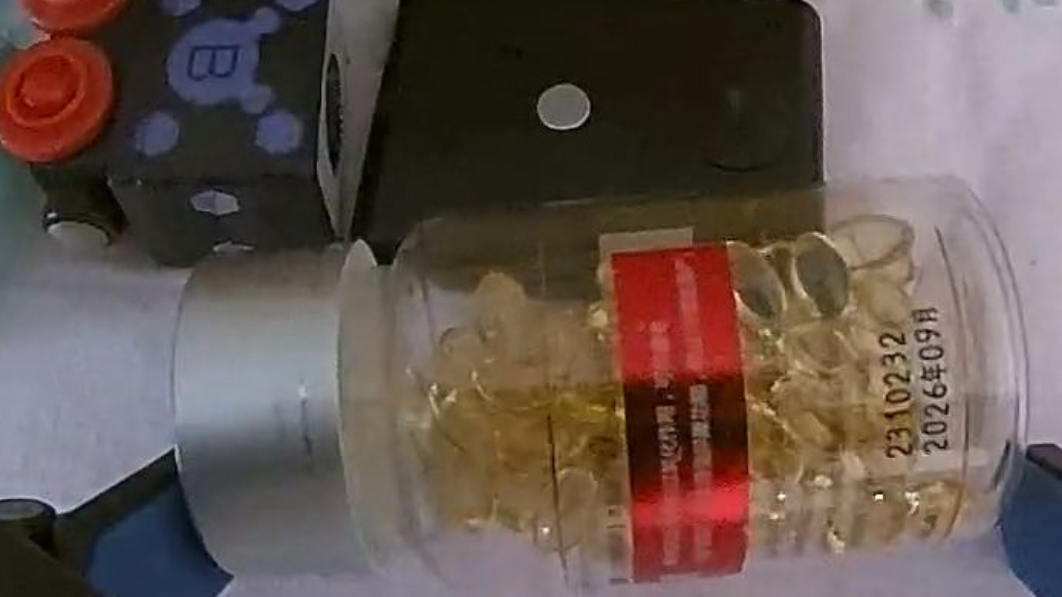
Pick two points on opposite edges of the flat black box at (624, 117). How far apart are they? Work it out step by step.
True size ≈ 6.7 cm
Endpoints: (371, 117), (822, 117)
Size in pixels = 822 - 371 = 451 px
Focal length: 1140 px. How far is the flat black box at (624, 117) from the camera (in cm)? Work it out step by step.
Depth = focal length × true size / size in pixels = 1140 × 6.7 / 451 = 16.9 cm
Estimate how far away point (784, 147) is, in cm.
16.6
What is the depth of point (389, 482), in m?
0.11
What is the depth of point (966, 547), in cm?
14.6
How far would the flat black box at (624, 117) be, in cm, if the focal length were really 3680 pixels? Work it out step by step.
Depth = focal length × true size / size in pixels = 3680 × 6.7 / 451 = 54.7 cm
